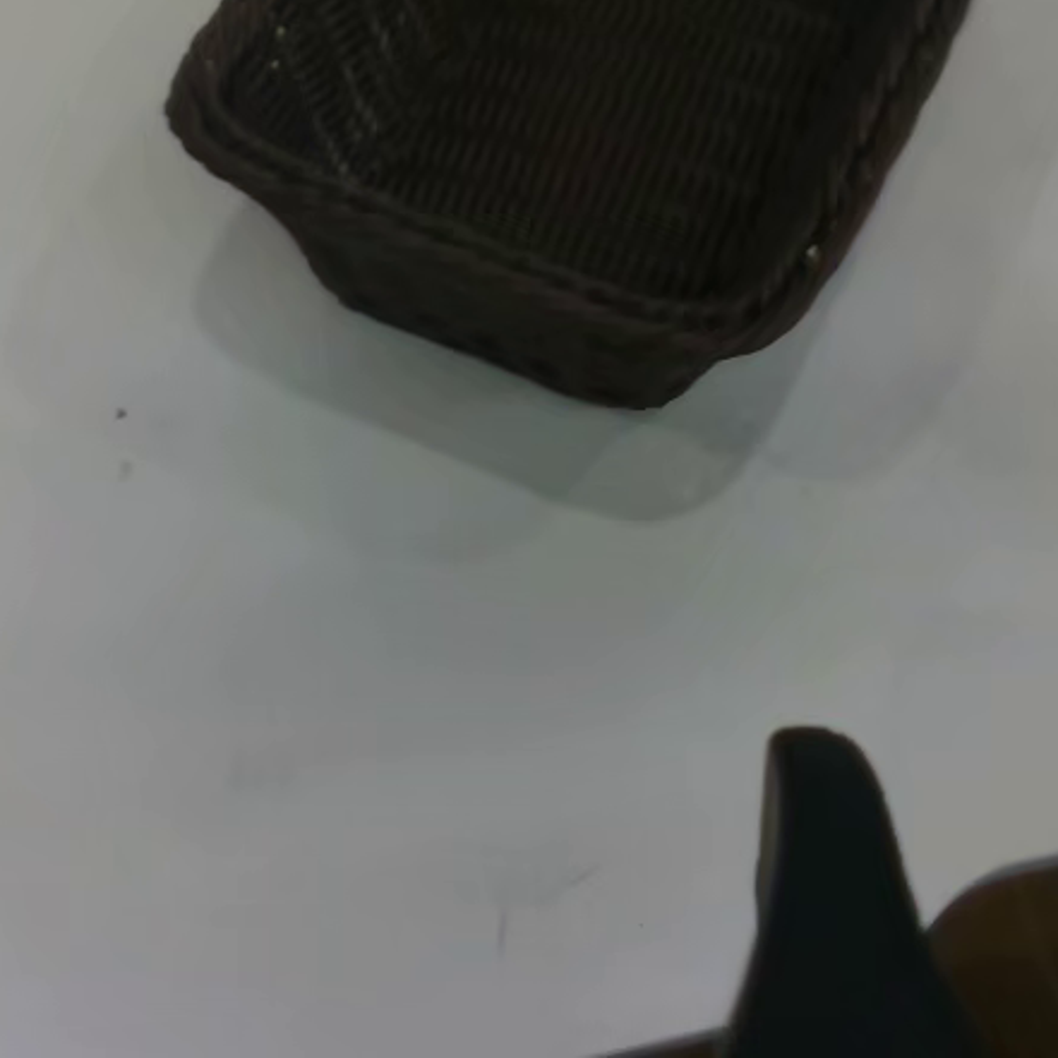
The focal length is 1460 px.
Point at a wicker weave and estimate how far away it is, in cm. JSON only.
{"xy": [581, 145], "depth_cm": 51.8}
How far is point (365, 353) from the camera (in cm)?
49.6
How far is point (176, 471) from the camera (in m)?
0.476
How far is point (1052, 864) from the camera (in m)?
0.414
